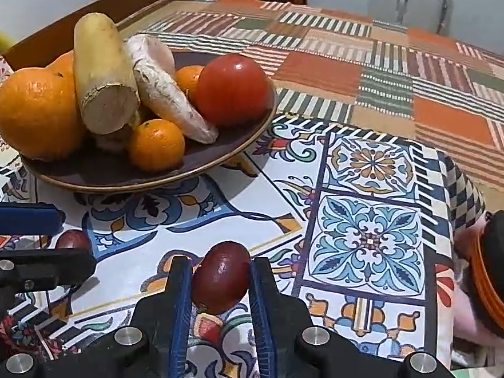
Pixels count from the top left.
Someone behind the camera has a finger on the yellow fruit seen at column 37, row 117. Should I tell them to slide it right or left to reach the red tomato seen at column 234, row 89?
right

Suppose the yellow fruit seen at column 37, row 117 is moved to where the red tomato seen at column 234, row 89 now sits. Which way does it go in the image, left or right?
right

